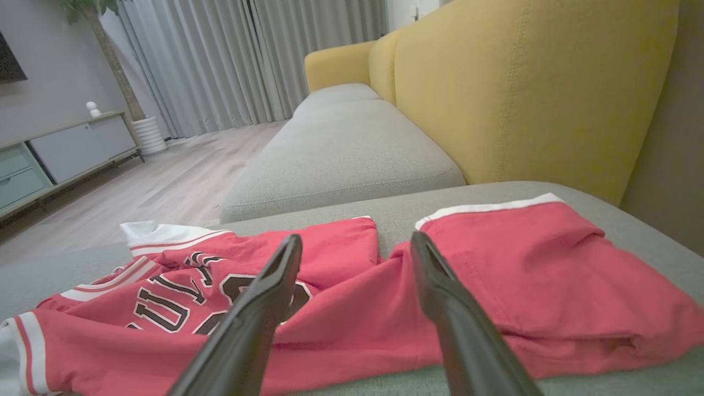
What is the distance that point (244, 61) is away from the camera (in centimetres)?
314.7

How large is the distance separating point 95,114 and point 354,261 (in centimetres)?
326.3

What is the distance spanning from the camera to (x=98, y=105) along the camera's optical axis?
2.490 metres

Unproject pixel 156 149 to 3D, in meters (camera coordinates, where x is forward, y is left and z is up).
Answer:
(2.842, 2.095, 0.751)

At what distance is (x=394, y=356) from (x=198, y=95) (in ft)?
13.177

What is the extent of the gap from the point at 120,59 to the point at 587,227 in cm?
415.8

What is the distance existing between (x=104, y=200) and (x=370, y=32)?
3031mm

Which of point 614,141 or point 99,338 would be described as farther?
point 614,141

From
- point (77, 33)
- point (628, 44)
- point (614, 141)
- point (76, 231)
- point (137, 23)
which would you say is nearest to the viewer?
point (628, 44)

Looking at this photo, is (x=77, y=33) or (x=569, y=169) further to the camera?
(x=77, y=33)

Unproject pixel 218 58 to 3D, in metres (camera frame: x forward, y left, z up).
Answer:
(3.119, 1.578, 1.889)

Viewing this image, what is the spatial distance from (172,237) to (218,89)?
3.650 meters

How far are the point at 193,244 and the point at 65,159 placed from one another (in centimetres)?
243.9

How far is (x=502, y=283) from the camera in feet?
0.635

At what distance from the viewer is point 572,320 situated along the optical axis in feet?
0.556

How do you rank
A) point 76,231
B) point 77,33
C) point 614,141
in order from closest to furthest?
point 614,141
point 76,231
point 77,33

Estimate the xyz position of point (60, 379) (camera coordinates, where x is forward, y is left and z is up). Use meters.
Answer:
(0.187, 0.218, -0.120)

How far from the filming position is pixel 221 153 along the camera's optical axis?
243.9 centimetres

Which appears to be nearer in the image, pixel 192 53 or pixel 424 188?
pixel 424 188

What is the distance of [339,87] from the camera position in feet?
7.255

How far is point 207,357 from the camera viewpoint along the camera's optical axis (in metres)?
0.060

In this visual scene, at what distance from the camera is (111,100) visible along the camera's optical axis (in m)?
2.647

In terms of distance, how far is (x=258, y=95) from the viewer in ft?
10.935
